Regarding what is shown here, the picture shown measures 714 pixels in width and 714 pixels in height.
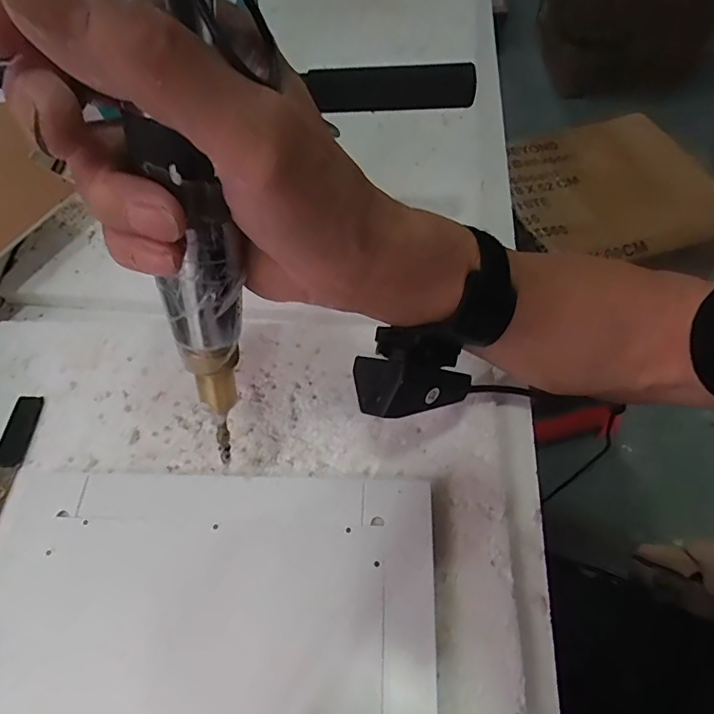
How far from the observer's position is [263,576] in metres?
0.284

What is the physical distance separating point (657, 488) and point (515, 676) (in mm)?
975

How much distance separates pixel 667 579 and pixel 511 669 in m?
0.212

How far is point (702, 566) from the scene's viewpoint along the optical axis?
40.8 centimetres

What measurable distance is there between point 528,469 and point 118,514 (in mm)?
262

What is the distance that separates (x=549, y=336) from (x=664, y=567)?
271 mm

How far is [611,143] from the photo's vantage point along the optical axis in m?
0.756

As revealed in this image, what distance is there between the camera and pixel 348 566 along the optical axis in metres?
0.285

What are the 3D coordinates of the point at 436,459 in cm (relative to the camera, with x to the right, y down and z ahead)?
(5.2, 6.6, 32.9)

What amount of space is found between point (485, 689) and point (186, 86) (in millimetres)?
301

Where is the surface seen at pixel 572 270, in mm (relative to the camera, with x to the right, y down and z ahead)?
(125, -50, 294)

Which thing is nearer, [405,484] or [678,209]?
[405,484]

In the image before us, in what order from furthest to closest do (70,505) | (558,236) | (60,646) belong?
1. (558,236)
2. (70,505)
3. (60,646)

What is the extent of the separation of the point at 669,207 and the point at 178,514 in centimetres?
76.4

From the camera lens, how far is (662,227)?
0.723 m

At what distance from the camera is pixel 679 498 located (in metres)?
1.057

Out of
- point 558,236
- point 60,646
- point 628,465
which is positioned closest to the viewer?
point 60,646

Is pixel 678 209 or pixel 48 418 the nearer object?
pixel 48 418

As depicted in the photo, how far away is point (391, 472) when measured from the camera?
32.7 cm

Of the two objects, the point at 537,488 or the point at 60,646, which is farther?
the point at 537,488

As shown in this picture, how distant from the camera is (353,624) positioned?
0.894 ft

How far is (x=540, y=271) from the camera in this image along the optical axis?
28.7 cm

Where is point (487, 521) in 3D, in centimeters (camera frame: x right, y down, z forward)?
(8.0, 10.1, 31.0)
